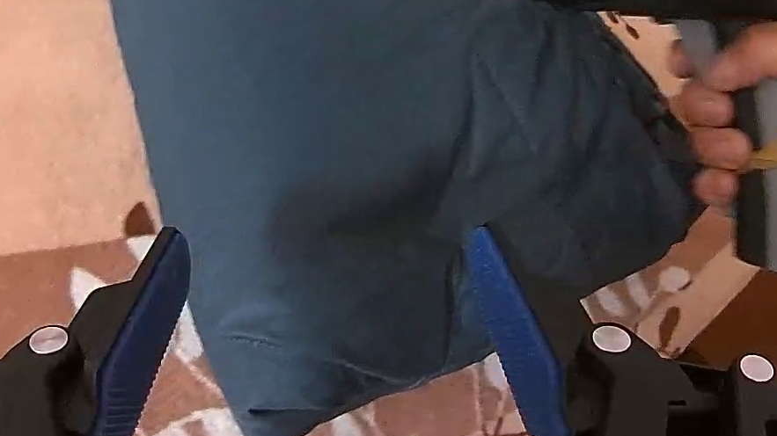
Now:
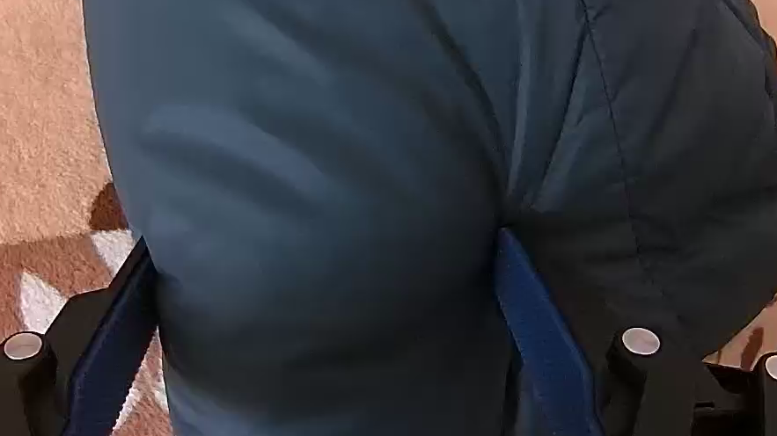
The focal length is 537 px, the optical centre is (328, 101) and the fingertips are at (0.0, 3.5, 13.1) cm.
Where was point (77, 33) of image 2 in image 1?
[105, 103]
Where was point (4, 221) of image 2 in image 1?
[57, 232]
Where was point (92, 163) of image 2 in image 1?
[123, 191]
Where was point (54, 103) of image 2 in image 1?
[91, 151]
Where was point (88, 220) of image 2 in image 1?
[123, 229]
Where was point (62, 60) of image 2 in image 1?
[94, 121]
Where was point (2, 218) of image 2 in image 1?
[55, 230]
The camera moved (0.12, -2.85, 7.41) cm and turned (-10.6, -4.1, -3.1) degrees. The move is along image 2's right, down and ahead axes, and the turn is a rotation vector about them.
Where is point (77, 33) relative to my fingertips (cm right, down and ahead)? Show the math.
Same point in image 1: (105, 103)
Lens distortion: noticeable, but triangulation still works here
With the camera's turn undone = (105, 103) rotated by (10.6, 4.1, 3.1) degrees = (148, -7)
Disparity in x = 148 - 77 = 71 px
Pixels from centre = 148 - 328 = -180 px
Depth = (focal length × move right - pixels from centre × move ahead) / disparity = (537 × 0.12 - (-180) × 7.41) / 71 = (64.44 - (-1333.8)) / 71 = 1398.24 / 71 = 19.7 cm
Right of the camera ≈ -10.1 cm
Down from the camera ≈ -2.7 cm
From the fingertips = (right, down, depth) - fingertips = (-10.1, -2.7, 19.7) - (0.0, 3.5, 13.1) = (-10.1, -6.2, 6.6) cm
If I closed now, would that point be between the fingertips? no
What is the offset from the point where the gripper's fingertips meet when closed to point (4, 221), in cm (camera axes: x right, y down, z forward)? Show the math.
Same point in image 1: (57, 232)
Lens distortion: noticeable, but triangulation still works here
With the camera's turn undone = (57, 232) rotated by (10.6, 4.1, 3.1) degrees = (106, 115)
Disparity in y = 115 - 221 = -106 px
Pixels from centre = 115 - 101 = 14 px
Depth = (focal length × move down - pixels from centre × move ahead) / disparity = (537 × (-2.85) - 14 × 7.41) / (-106) = (-1530.45 - 103.74) / (-106) = -1634.19 / (-106) = 15.4 cm
Right of the camera ≈ -10.9 cm
Down from the camera ≈ 4.0 cm
From the fingertips = (right, down, depth) - fingertips = (-10.9, 4.0, 15.4) - (0.0, 3.5, 13.1) = (-10.9, 0.5, 2.3) cm
If I closed now, would that point be between the fingertips? no
